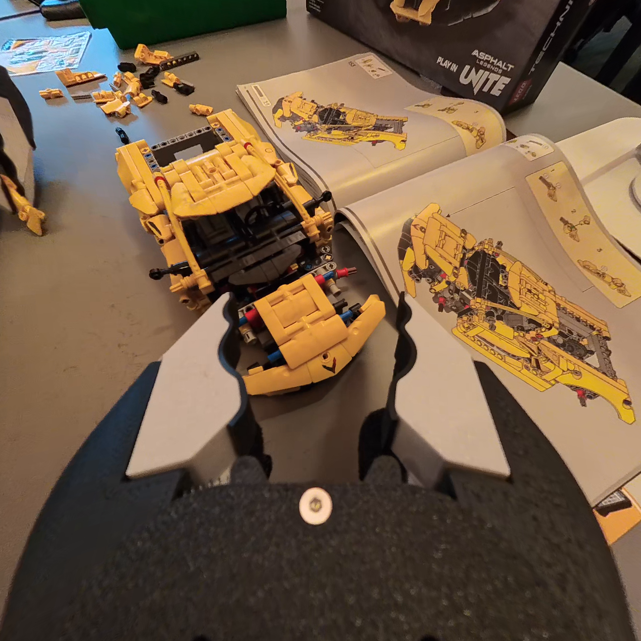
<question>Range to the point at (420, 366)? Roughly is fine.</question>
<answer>approx. 9 cm</answer>
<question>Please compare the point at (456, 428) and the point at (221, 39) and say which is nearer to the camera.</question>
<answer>the point at (456, 428)</answer>
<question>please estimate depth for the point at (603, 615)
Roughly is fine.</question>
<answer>approx. 4 cm</answer>
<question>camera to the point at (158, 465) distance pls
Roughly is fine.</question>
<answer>approx. 6 cm</answer>
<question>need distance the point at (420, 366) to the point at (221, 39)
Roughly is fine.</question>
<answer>approx. 58 cm</answer>
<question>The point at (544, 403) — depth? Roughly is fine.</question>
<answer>approx. 17 cm</answer>
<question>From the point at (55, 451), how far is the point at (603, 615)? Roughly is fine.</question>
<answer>approx. 25 cm</answer>
